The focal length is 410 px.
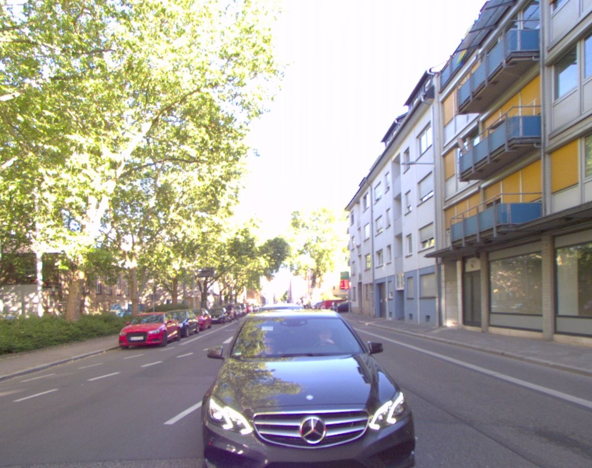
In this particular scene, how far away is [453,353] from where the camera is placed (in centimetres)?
1290

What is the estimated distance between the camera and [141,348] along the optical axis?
1634 cm

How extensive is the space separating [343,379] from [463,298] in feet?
56.3

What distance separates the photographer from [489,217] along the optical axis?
573 inches

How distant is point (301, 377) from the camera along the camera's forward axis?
3.99 meters

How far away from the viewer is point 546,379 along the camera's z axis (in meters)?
8.69

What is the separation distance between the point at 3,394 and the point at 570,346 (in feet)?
49.3

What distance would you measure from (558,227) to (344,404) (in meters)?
11.8

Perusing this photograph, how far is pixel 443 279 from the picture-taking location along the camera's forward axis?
21.6 m

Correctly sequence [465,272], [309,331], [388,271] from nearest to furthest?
[309,331] < [465,272] < [388,271]

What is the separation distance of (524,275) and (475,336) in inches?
129

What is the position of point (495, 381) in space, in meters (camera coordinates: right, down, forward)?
(4.13, 3.09, 8.35)

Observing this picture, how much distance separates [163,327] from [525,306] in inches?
586

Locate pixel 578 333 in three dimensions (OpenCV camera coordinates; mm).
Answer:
(8208, 2972, 12050)

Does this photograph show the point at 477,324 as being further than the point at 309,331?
Yes

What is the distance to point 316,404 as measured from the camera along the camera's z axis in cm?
310

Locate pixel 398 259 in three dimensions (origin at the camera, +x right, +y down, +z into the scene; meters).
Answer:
(7.27, 2.02, 29.98)

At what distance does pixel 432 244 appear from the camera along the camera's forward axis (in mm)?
24062

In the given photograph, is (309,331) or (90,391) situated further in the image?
(90,391)

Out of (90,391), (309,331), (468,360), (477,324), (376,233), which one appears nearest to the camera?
(309,331)

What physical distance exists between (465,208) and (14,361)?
1919cm

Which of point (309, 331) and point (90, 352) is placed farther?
point (90, 352)

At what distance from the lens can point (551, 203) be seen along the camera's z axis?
13.7 metres
